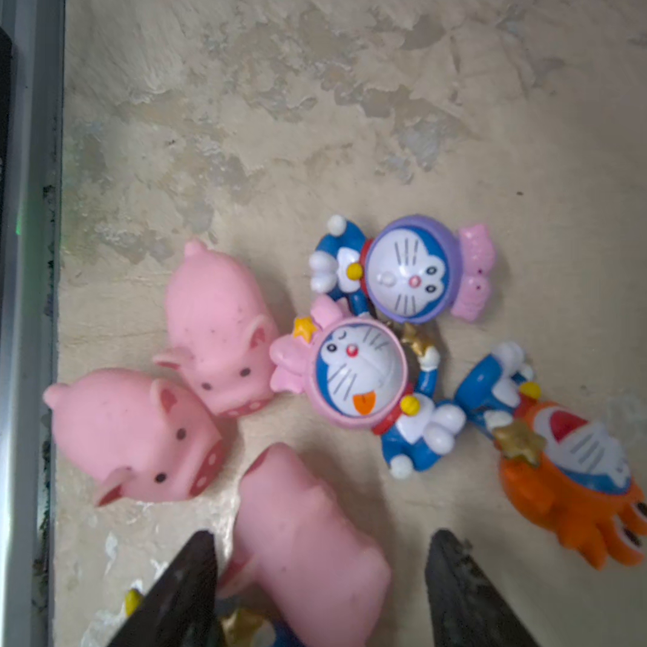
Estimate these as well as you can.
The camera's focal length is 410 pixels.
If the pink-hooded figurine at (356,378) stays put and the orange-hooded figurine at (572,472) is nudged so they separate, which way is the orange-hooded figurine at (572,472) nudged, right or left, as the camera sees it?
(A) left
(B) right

(B) right

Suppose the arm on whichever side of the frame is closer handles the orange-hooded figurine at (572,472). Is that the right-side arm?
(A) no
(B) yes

(B) yes

